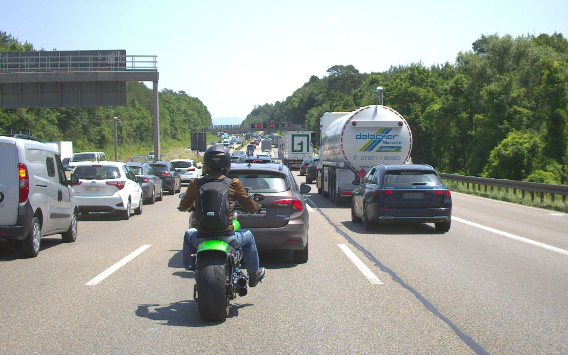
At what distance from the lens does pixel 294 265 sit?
14.9 metres

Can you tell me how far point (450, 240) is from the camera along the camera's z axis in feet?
64.9

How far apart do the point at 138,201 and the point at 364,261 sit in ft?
39.4

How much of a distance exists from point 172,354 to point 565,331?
369cm

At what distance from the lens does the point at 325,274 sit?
13.7m

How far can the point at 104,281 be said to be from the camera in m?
12.8

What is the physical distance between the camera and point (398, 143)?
32935 millimetres

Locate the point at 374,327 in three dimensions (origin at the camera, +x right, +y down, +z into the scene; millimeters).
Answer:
(855, 1419, 9425)

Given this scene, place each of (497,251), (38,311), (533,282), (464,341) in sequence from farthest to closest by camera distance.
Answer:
(497,251)
(533,282)
(38,311)
(464,341)

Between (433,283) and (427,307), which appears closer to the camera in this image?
(427,307)

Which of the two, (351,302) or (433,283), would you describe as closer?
(351,302)

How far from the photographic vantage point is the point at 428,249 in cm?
1769

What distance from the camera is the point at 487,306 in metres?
10.8

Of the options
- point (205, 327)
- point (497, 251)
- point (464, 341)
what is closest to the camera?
point (464, 341)

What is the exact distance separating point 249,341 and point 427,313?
7.82ft

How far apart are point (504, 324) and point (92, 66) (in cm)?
6517

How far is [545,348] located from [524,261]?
761 cm

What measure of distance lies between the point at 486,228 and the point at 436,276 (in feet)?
33.7

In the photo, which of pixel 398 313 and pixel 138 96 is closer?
pixel 398 313

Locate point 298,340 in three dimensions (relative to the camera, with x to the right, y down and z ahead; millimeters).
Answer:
(138, 1414, 8656)

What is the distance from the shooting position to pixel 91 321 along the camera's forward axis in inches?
381

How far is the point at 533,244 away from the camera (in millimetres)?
18870

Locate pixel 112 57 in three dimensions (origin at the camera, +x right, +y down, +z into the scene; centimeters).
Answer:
(-1219, -832, 7281)
